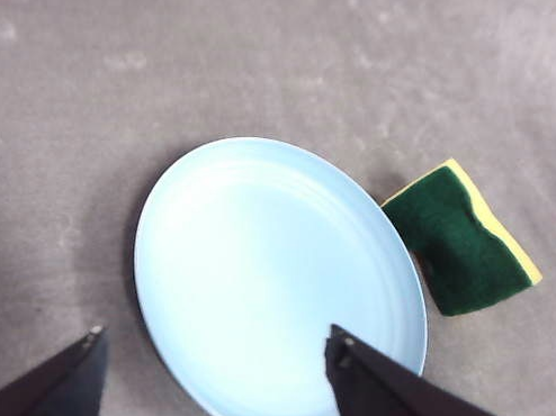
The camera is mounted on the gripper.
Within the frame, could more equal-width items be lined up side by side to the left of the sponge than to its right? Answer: yes
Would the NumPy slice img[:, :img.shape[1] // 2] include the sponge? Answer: no
